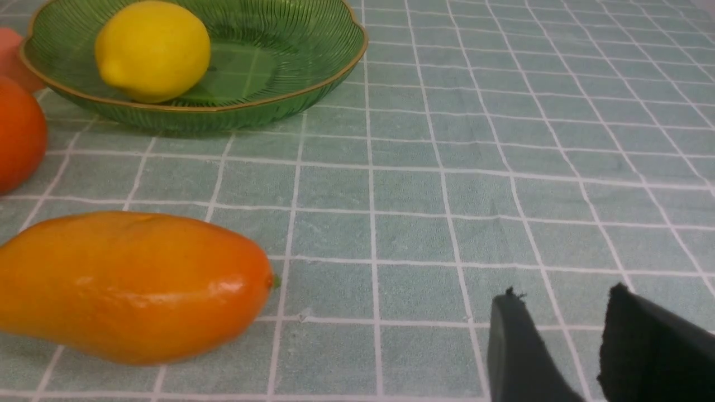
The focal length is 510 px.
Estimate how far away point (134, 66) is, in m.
0.331
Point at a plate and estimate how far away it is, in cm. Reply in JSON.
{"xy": [313, 62], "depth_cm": 42.2}
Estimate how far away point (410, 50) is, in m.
0.470
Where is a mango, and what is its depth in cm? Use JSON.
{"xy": [128, 285], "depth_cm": 19.0}
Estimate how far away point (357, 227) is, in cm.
29.6
